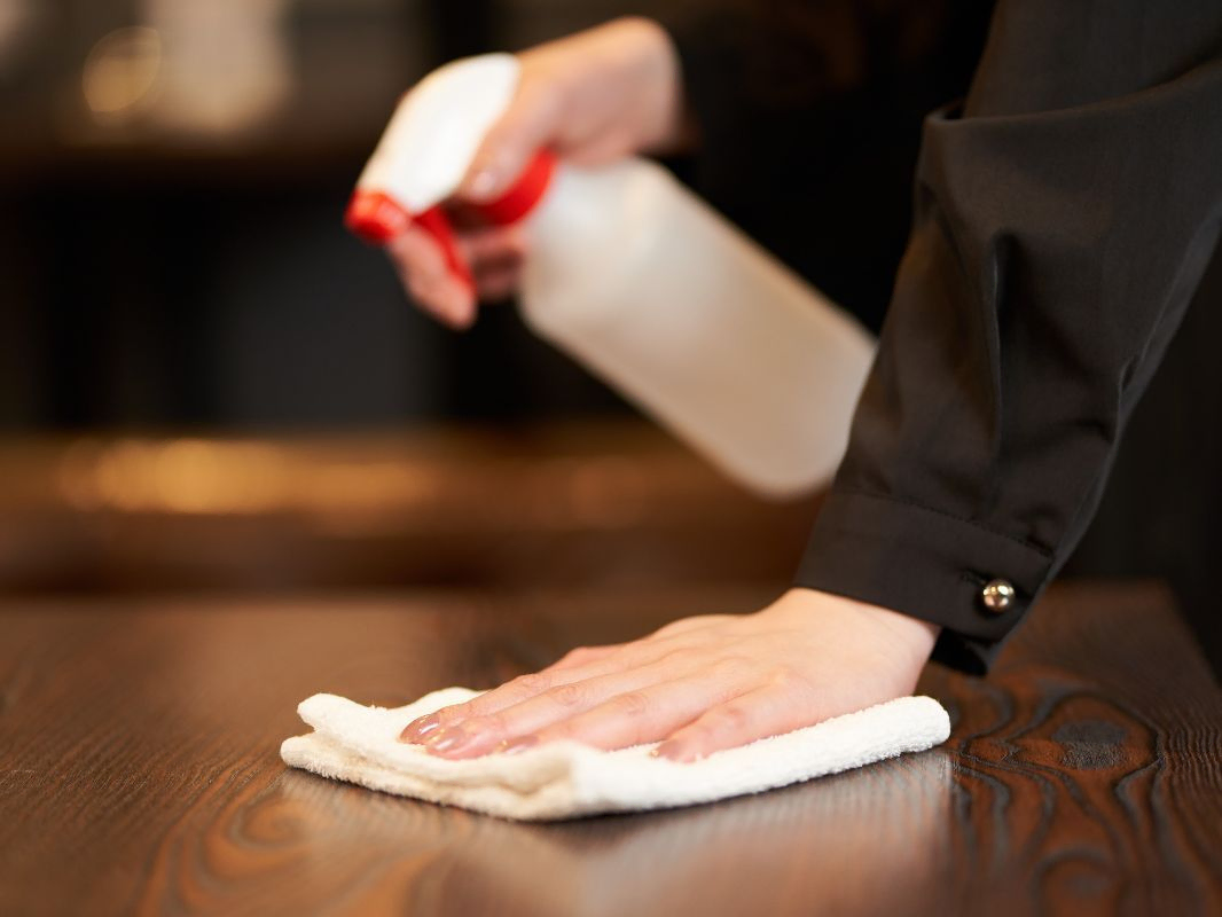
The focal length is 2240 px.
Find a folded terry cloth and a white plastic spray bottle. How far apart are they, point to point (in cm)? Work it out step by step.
Folded terry cloth: pixel (593, 770), depth: about 58.2 cm
White plastic spray bottle: pixel (640, 285), depth: about 91.7 cm
Difference in the image plane: about 15.3 cm
Depth difference = 91.7 - 58.2 = 33.5 cm
Distance = sqrt(difference in the image plane^2 + depth difference^2) = sqrt(15.3^2 + 33.5^2) = 36.8 cm
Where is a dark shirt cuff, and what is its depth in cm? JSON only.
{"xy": [924, 571], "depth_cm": 69.0}
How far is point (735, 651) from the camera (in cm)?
66.8
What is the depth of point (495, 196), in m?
0.872
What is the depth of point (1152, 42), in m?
0.704
